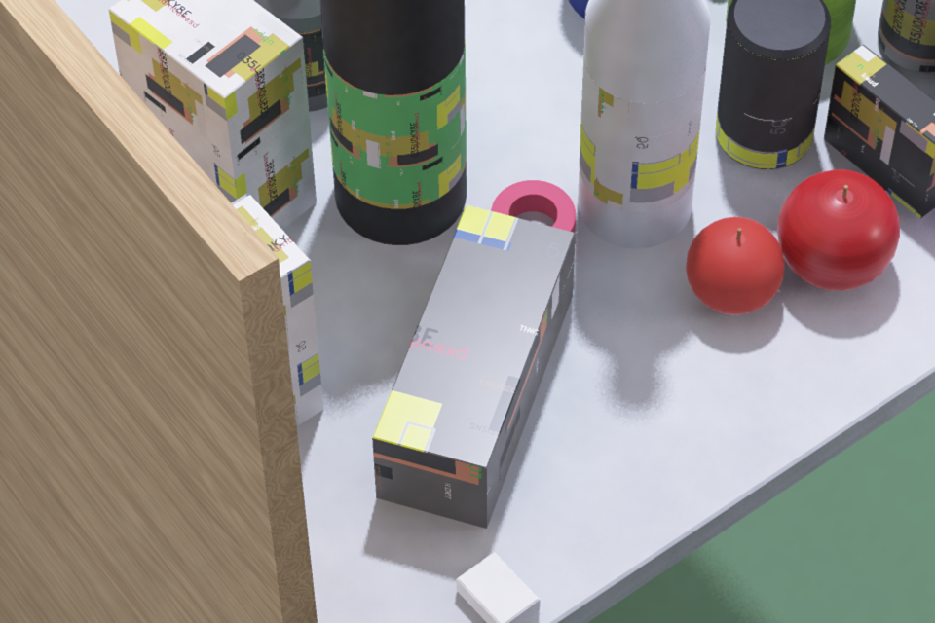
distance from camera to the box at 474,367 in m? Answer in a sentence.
It's roughly 1.67 metres from the lens.
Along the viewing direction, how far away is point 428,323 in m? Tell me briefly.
Close to 1.69 metres.
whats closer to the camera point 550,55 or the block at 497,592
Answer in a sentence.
The nearer one is the block at 497,592.
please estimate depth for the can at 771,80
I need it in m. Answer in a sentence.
It's roughly 1.76 metres from the lens.
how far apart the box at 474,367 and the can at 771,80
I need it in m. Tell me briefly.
About 0.28 metres apart.
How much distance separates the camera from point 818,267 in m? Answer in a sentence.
The camera is 1.74 metres from point 818,267.
